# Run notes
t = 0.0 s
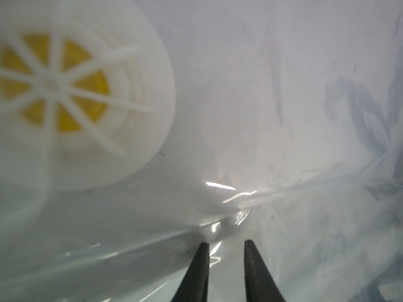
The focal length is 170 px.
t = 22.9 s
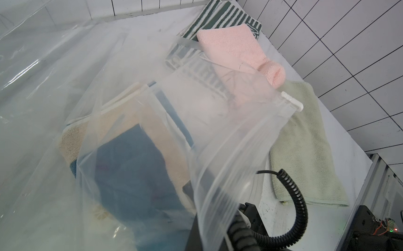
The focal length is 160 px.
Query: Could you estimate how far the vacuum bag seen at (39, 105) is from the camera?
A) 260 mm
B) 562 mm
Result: A
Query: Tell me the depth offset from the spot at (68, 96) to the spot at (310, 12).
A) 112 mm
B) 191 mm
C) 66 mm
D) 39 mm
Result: B
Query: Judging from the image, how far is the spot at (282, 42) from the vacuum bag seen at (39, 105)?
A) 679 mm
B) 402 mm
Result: A
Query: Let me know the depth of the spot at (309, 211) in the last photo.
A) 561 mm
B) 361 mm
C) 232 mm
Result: B
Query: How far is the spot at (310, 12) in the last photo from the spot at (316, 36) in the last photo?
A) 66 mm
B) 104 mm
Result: A
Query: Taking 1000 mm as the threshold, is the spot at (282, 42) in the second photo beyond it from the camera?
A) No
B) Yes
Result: A
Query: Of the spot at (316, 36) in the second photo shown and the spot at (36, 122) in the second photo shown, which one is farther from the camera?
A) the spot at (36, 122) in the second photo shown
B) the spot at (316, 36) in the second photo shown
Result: B
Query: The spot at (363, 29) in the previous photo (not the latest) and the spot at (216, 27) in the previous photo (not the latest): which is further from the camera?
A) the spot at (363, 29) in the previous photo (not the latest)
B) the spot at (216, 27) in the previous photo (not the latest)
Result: A
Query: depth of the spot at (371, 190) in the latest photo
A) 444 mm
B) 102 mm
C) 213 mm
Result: A
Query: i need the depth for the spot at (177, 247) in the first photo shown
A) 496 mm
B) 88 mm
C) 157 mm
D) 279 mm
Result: B
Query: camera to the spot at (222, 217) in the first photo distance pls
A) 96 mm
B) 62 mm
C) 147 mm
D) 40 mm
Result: A
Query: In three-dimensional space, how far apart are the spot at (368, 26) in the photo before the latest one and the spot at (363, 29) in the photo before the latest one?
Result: 6 mm
